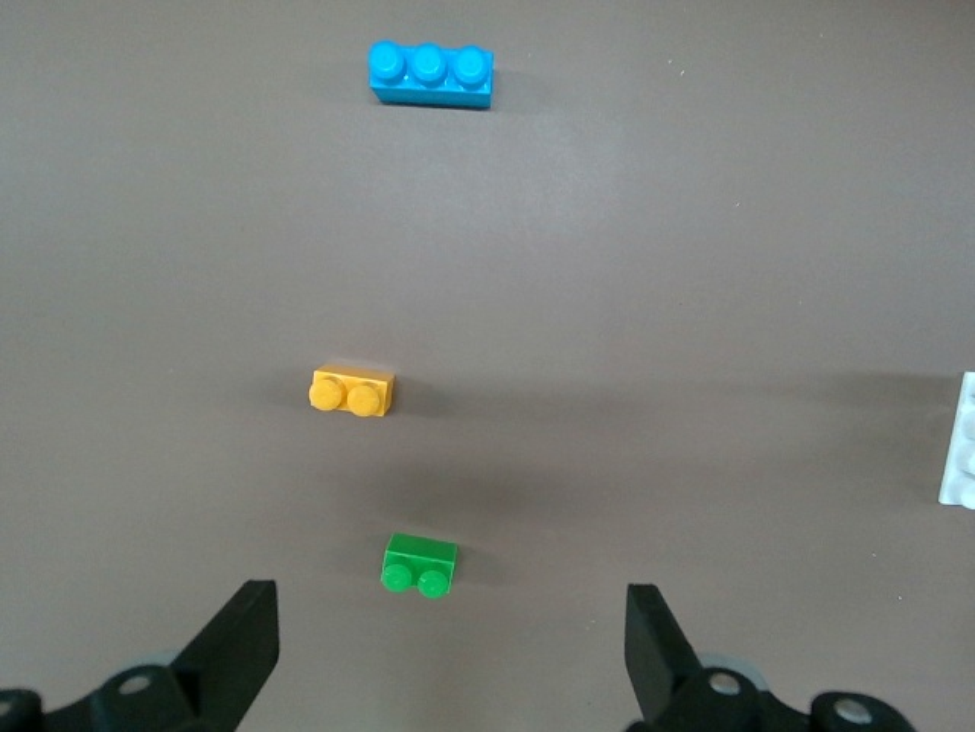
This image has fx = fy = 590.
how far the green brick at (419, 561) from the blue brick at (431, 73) Approximately 0.401 m
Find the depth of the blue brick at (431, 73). Approximately 0.438 m
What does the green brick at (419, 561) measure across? Approximately 0.065 m
